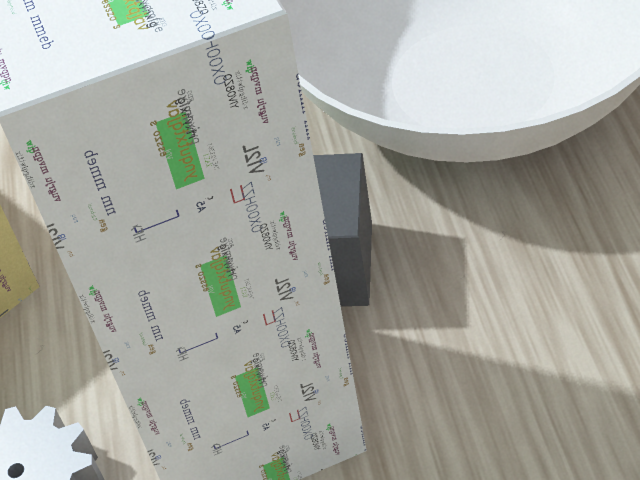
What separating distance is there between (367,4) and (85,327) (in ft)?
0.65

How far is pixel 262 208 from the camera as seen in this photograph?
321 mm

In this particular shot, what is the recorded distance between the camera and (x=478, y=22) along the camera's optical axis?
561 mm

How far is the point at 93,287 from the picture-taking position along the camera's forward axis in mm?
317

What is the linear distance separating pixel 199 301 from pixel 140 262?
26 millimetres

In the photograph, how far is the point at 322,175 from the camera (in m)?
0.46

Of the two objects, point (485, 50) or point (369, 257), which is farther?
point (485, 50)

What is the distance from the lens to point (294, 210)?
32.6cm

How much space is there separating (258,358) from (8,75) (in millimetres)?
127

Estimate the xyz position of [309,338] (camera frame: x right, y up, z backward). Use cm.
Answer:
(-0.3, -3.0, -36.9)

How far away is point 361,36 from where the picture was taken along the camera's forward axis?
0.55 m

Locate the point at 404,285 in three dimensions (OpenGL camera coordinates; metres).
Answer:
(0.033, -0.018, -0.474)

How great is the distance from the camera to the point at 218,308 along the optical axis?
343 mm

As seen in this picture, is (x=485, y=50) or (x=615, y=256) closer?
(x=615, y=256)

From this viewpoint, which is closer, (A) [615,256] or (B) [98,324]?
(B) [98,324]

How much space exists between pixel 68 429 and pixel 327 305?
120 mm

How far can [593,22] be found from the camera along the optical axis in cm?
53.6

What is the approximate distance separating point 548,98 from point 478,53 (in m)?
0.04

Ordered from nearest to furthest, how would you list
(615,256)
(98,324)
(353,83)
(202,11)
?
(202,11)
(98,324)
(615,256)
(353,83)

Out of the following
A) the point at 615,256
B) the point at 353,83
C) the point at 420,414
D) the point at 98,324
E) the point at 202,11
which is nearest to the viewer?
the point at 202,11

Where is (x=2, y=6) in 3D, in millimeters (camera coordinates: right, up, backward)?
(-76, 56, -292)

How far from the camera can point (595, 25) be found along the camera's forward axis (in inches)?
21.06

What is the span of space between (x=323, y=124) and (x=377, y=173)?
0.04 metres
